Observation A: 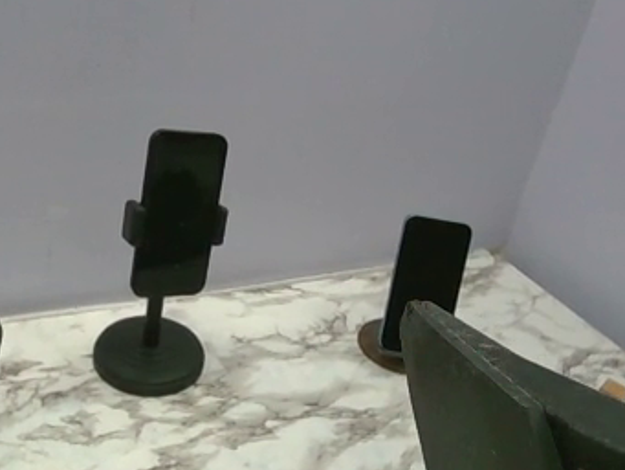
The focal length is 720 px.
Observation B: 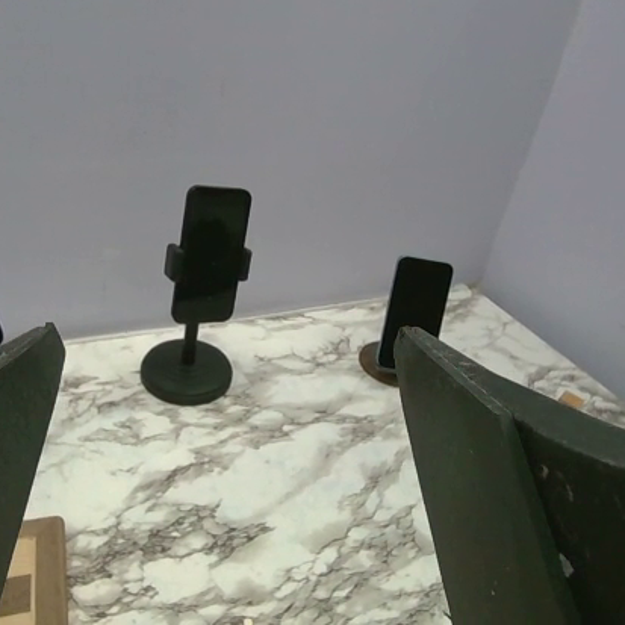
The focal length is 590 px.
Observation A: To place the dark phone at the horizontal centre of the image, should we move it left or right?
right
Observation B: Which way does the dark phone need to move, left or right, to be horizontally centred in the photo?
right
